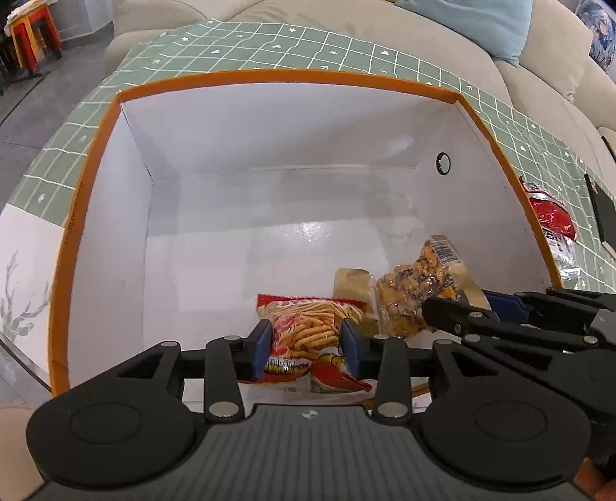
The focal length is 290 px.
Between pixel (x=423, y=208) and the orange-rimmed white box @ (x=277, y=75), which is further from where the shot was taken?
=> Pixel (x=423, y=208)
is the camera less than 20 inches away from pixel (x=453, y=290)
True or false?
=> True
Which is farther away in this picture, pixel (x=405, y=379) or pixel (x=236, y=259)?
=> Pixel (x=236, y=259)
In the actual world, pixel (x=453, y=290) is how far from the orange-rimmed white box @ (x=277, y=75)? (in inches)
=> Approx. 7.4 inches
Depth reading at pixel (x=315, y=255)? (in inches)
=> Approx. 9.6 inches
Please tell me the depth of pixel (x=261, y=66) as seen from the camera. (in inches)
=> Approx. 14.1 inches
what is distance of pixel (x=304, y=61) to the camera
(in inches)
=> Approx. 15.0 inches
